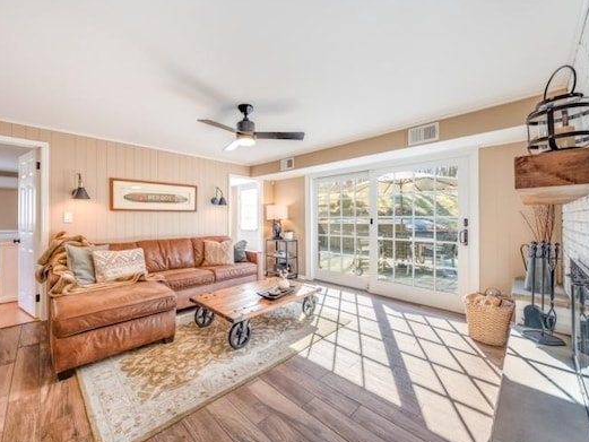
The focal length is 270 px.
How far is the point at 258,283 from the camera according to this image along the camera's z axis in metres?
3.35

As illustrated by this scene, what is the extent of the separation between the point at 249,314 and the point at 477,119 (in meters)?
2.88

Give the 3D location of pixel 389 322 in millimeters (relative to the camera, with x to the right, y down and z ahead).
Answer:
(1022, 1127, 3133)

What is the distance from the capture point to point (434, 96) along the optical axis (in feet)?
8.39

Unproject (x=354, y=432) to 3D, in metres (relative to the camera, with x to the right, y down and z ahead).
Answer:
(0.32, 1.19, 1.57)

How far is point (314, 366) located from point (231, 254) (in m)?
2.42

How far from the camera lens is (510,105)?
268cm

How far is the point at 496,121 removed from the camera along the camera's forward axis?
2746 millimetres

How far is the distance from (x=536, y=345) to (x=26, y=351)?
4.09 metres

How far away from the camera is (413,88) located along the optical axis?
2385mm

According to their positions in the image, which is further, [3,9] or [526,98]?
[526,98]

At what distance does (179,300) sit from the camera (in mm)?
3227

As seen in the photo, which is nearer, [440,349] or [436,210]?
[440,349]

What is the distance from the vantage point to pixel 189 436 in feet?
4.74

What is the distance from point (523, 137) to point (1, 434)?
4804 mm

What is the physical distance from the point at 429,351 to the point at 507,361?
2.54 feet

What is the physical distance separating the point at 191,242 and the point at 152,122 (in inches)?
76.0

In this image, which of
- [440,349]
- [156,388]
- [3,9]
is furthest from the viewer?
[440,349]

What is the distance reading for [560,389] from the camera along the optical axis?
4.93ft

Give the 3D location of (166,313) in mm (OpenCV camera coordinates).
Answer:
(-1212, 866, 2416)

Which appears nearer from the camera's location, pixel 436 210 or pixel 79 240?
pixel 79 240

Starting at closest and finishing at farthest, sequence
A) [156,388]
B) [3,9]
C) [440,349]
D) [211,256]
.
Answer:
[3,9] < [156,388] < [440,349] < [211,256]

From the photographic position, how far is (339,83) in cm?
223
